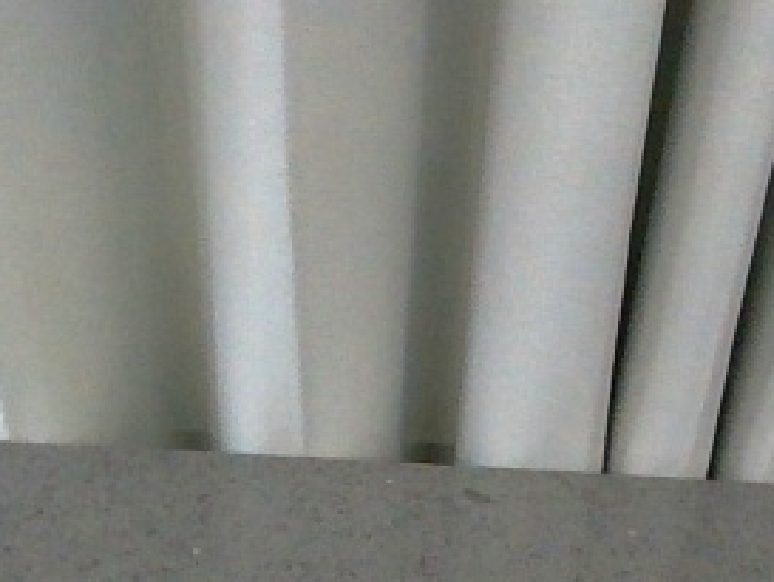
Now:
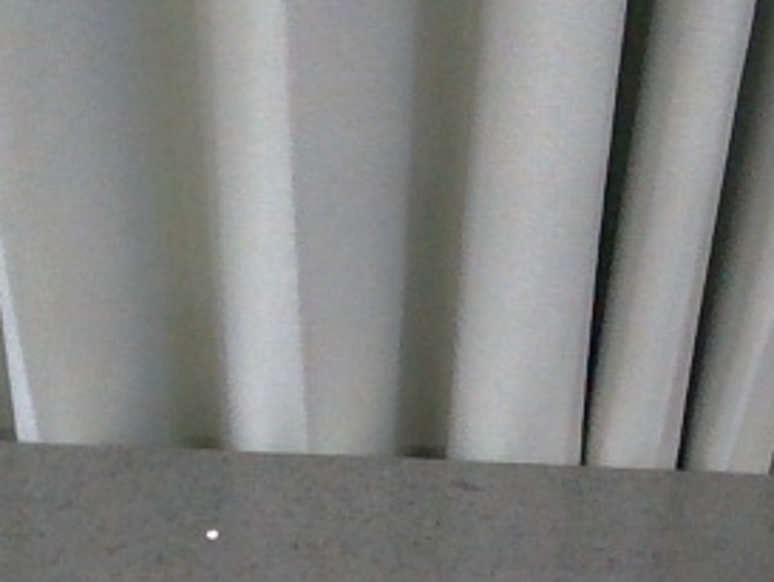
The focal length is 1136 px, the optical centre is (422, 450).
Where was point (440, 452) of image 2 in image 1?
[450, 455]
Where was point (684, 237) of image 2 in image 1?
[726, 226]
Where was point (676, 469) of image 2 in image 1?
[708, 478]
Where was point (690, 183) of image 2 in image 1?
[735, 166]
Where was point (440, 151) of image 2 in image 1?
[454, 126]
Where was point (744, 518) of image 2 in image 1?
out of view
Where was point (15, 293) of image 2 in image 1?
out of view
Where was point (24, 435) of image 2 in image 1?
out of view
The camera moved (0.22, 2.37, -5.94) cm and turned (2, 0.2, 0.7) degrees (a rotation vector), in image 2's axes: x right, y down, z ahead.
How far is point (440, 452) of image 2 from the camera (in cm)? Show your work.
Match in image 1: (450, 455)
Lens distortion: small
Without the rotation = (450, 455) rotated by (-2, -0.2, -0.7) degrees = (446, 494)
Disparity in y = 494 − 452 = 42 px
Pixels from centre = 494 − 450 = 44 px
Depth = (focal length × move down − pixels from centre × move ahead) / disparity = (1136 × 2.37 − 44 × (-5.94)) / 42 = (2692.32 − (-261.36)) / 42 = 2953.68 / 42 = 70.3 cm
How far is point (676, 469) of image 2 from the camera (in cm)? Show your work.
Match in image 1: (708, 478)
Lens distortion: small
Without the rotation = (708, 478) rotated by (-2, -0.2, -0.7) degrees = (705, 514)
Disparity in y = 514 − 469 = 45 px
Pixels from centre = 514 − 450 = 64 px
Depth = (focal length × move down − pixels from centre × move ahead) / disparity = (1136 × 2.37 − 64 × (-5.94)) / 45 = (2692.32 − (-380.16)) / 45 = 3072.48 / 45 = 68.3 cm
